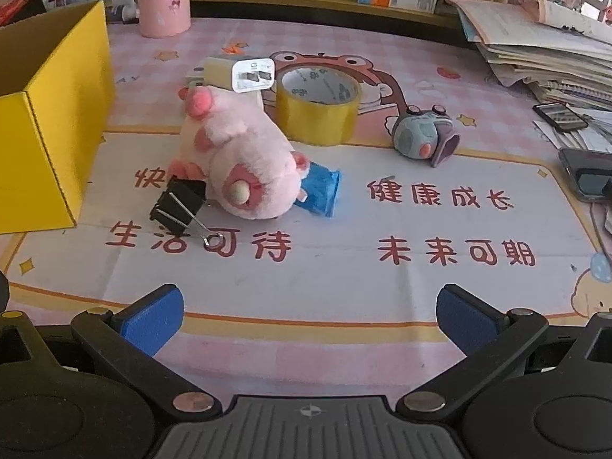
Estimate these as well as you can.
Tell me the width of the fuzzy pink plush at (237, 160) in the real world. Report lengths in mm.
99 millimetres
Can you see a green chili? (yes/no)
No
